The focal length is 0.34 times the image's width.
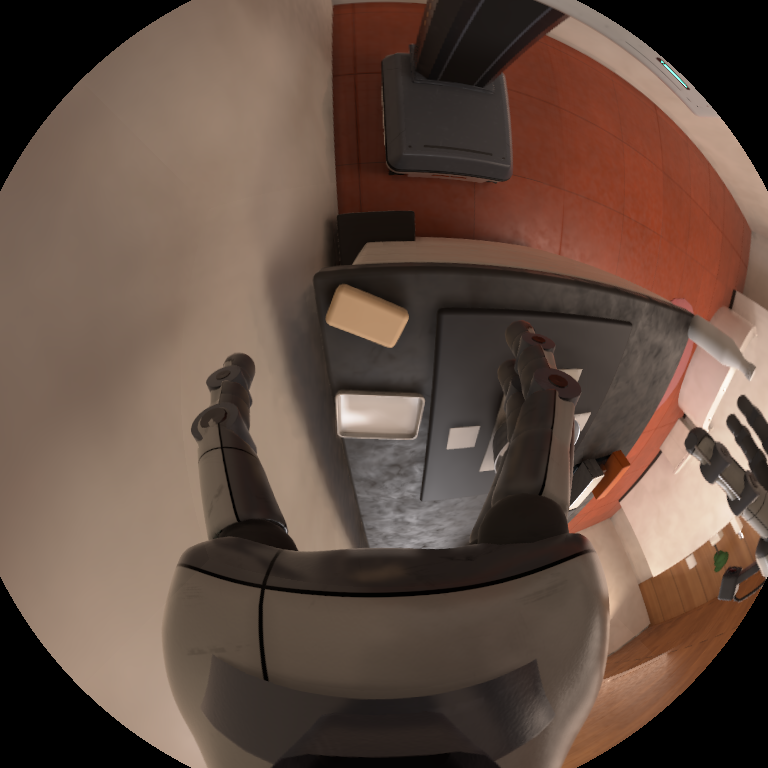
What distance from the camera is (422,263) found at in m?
0.299

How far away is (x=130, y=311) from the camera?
0.105 metres

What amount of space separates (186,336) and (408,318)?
9.16 inches

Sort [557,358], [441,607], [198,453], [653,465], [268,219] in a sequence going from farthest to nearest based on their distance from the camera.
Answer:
[653,465]
[557,358]
[268,219]
[198,453]
[441,607]

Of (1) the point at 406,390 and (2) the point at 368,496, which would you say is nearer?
(1) the point at 406,390

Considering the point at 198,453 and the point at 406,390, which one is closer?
the point at 198,453

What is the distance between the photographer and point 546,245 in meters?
0.987

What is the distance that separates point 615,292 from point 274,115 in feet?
2.077

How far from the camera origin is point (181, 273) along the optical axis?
0.152 metres

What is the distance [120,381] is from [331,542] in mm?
657

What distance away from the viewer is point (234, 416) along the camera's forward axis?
3.07 inches

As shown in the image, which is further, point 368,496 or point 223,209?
point 368,496

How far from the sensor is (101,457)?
0.078 m

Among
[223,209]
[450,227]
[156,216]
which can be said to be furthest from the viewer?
[450,227]

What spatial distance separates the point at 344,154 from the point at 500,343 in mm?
1058

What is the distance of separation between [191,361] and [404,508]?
559mm

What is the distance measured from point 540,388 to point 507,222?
126.4 centimetres

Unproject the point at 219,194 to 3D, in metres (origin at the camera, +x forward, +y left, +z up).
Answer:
(0.178, 0.170, 0.196)

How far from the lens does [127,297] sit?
100 millimetres

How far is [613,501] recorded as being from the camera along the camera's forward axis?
307.6 cm

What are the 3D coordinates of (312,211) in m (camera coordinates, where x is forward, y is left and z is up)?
(0.541, 0.182, 0.439)

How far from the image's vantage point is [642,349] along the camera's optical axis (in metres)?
0.337

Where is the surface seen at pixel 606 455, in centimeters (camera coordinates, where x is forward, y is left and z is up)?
(53.3, -64.3, -20.7)
